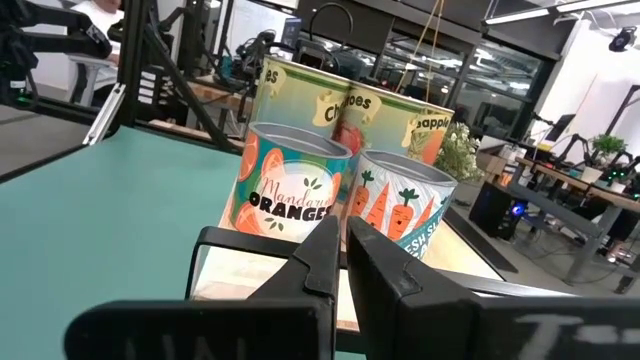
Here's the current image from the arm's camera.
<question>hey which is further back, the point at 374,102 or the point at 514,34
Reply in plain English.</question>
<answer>Checking the point at 374,102 against the point at 514,34, the farther from the camera turns out to be the point at 514,34.</answer>
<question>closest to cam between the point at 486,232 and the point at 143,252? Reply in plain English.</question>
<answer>For the point at 486,232 versus the point at 143,252, closer to the camera is the point at 143,252.</answer>
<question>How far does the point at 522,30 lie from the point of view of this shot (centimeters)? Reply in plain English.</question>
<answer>The z-distance from the camera to the point at 522,30 is 440 cm.</answer>
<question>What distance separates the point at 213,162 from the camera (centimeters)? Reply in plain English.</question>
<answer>In this image, the depth of the point at 213,162 is roughly 59 cm.</answer>
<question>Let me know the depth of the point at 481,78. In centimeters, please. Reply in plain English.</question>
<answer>The point at 481,78 is at a depth of 454 cm.</answer>
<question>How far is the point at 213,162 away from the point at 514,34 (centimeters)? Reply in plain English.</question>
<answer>The point at 514,34 lies at a distance from the point at 213,162 of about 517 cm.</answer>
